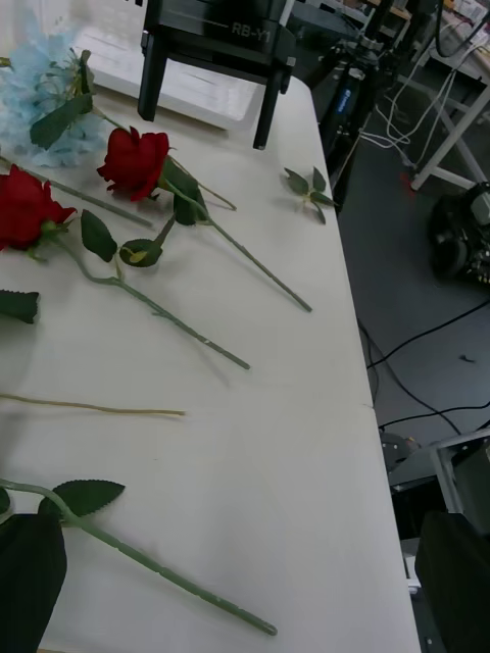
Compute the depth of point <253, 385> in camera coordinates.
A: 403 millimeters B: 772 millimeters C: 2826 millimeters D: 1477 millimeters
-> A
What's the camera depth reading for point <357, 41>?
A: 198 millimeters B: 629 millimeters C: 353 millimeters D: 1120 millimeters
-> D
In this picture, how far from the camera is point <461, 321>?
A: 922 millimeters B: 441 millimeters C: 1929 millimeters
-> C
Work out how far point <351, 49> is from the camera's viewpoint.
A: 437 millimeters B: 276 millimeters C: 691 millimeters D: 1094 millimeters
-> D
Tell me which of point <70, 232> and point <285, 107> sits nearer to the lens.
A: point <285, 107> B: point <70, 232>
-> B
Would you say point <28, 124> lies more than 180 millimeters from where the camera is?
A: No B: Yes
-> B
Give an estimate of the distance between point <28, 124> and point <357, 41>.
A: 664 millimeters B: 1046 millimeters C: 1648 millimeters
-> B
